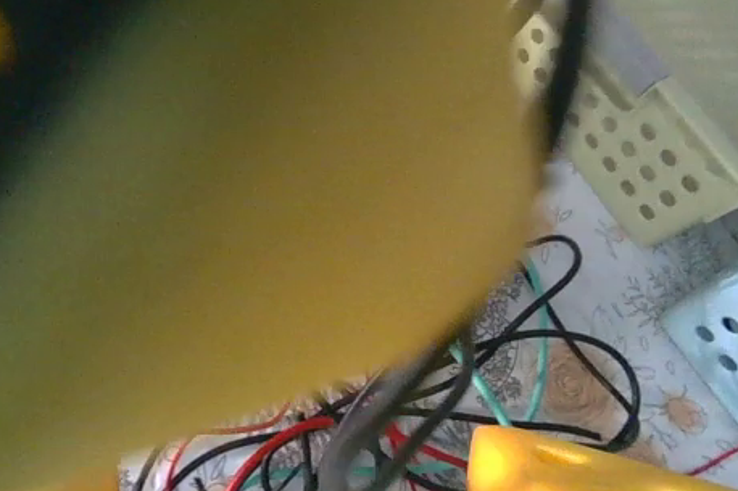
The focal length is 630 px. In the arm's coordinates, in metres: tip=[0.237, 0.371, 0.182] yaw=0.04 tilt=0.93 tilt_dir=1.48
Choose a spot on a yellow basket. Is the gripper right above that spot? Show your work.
Yellow basket: pixel (685, 118)
Spot straight below the gripper: (294, 461)
Gap right in the image ~ 0.181 m
Gap up in the image ~ 0.141 m
Image right, in the arm's axes = (cos(yaw), sin(yaw)) = (cos(0.04), sin(0.04)) = (0.999, 0.040)
Image up, in the arm's axes = (-sin(yaw), cos(yaw)) = (-0.040, 0.999)
Move = gap right * image right + gap up * image up = 0.181 * (0.999, 0.040) + 0.141 * (-0.040, 0.999) = (0.175, 0.148) m
Goal = tip + move = (0.237, 0.371) + (0.175, 0.148) = (0.412, 0.519) m
Length of the move = sqrt(0.175**2 + 0.148**2) = 0.229 m
Lined up (within 0.02 m)? 0.229 >= 0.02, so no
